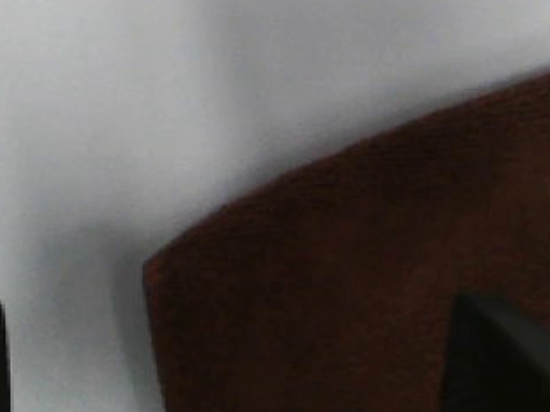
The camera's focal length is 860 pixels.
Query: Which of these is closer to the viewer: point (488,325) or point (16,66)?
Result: Point (488,325).
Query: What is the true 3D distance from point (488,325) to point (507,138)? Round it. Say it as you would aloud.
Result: Three inches.
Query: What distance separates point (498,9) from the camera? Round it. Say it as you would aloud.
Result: Seven inches.
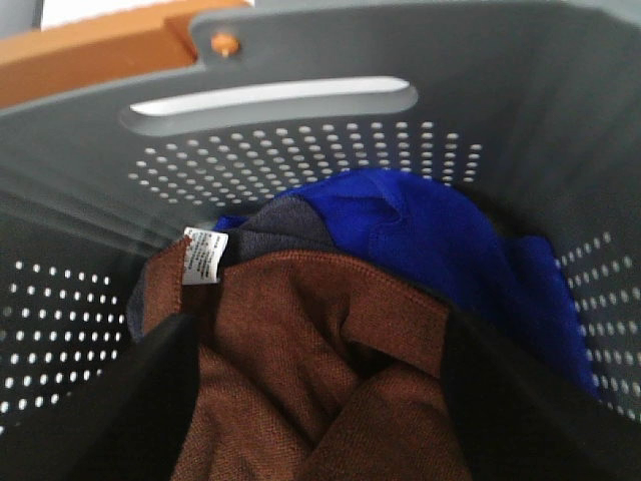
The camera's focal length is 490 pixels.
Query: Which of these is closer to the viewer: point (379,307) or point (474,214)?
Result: Point (379,307).
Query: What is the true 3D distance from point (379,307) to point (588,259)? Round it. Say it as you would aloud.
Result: Three inches.
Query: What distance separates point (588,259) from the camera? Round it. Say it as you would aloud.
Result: Eight inches.
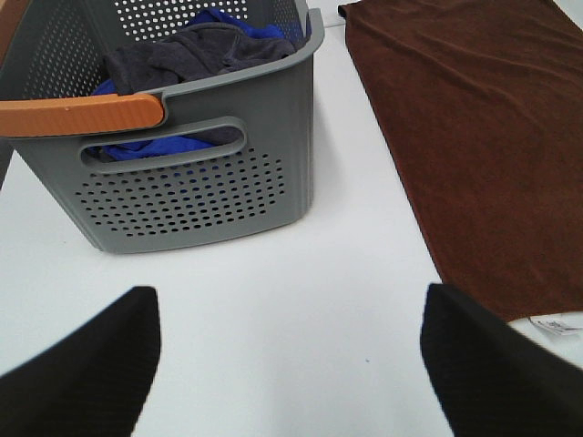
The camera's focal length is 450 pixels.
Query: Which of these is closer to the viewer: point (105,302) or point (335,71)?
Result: Point (105,302).
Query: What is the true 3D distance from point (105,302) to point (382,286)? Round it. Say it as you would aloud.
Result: Ten inches.
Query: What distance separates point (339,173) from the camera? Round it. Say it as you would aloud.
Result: Twenty inches.
